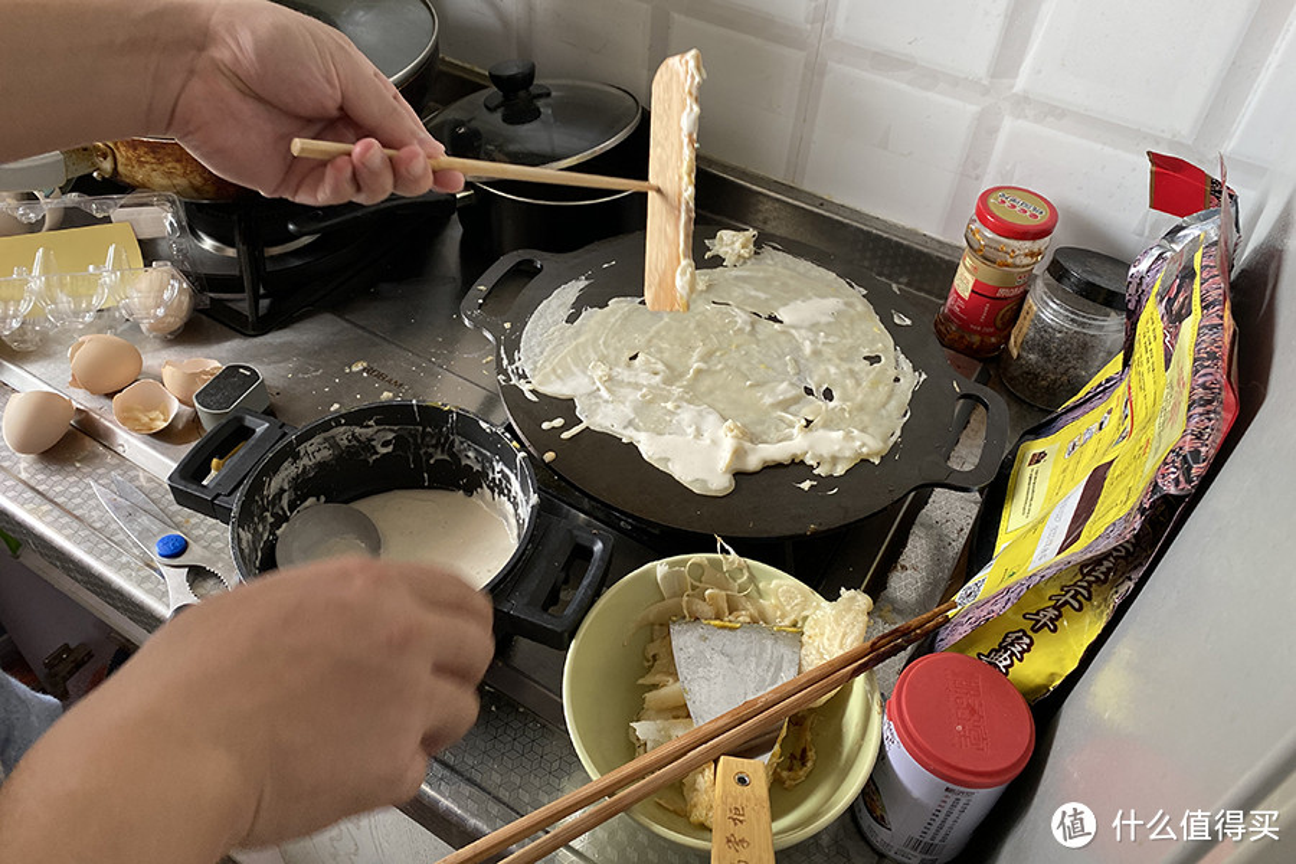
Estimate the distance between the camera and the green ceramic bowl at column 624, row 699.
The estimated depth of the green ceramic bowl at column 624, row 699 from the camera is 0.741 meters.
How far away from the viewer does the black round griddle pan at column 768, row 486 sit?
In this image, the depth of the black round griddle pan at column 768, row 486 is roughly 0.826 meters.
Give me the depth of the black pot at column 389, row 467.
The black pot at column 389, row 467 sits 0.831 meters from the camera.
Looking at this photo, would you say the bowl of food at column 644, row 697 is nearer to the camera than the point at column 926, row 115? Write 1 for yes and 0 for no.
1
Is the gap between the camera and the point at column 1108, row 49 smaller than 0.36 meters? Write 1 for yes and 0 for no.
0
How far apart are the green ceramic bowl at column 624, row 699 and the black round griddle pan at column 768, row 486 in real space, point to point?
The segment joining the green ceramic bowl at column 624, row 699 and the black round griddle pan at column 768, row 486 has a length of 0.180 meters.
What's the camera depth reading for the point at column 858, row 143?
Measured from the camera, the point at column 858, row 143 is 1.016 meters away.
